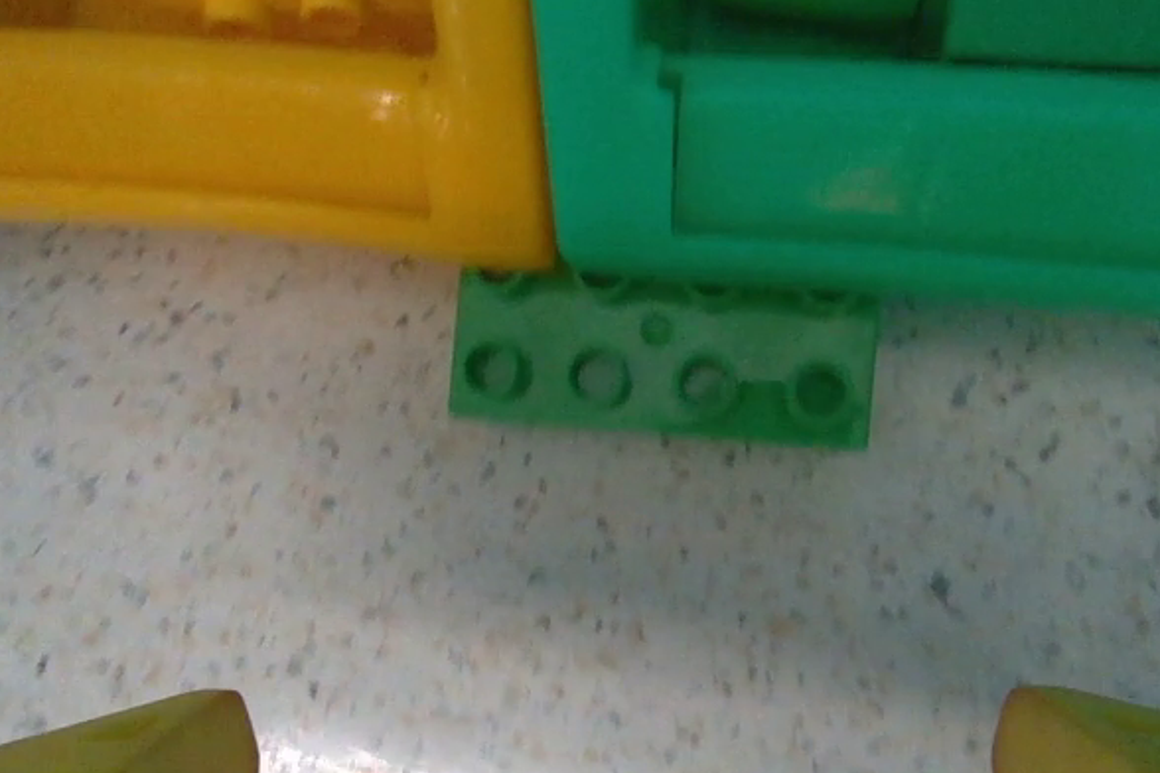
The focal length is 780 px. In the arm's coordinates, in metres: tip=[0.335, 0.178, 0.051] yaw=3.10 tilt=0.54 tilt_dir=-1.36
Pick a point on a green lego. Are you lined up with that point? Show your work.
Green lego: at (596, 351)
Going straight down, the gripper lands at: (657, 656)
Gap right in the picture ≈ -0.005 m
Gap up in the picture ≈ 0.050 m
Picture right, in the arm's axes = (cos(yaw), sin(yaw)) = (cos(3.10), sin(3.10)) = (-0.999, 0.042)
Picture up, in the arm's axes = (-sin(yaw), cos(yaw)) = (-0.042, -0.999)
Move = gap right × picture right + gap up × picture up = -0.005 × (-0.999, 0.042) + 0.050 × (-0.042, -0.999) = (0.003, -0.050) m
New position = tip + move = (0.335, 0.178) + (0.003, -0.050) = (0.338, 0.128) m
Distance to move = √(0.003² + (-0.050)²) = 0.050 m
Lined up (within 0.02 m)? 0.050 ≥ 0.02, so no
